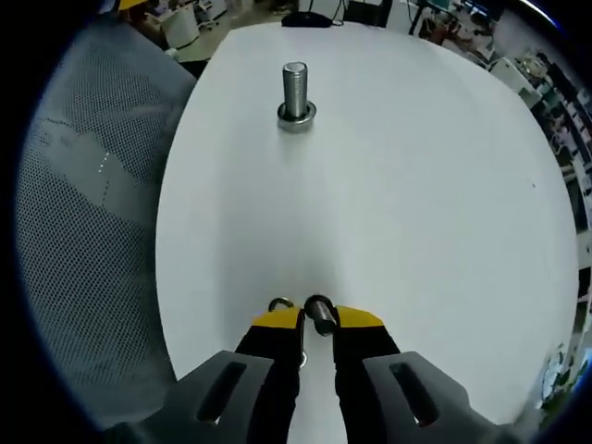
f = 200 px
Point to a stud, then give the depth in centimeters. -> (x=295, y=92), 13.8 cm
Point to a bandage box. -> Not found
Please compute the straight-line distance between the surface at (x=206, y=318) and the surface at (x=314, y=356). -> 9.4 cm
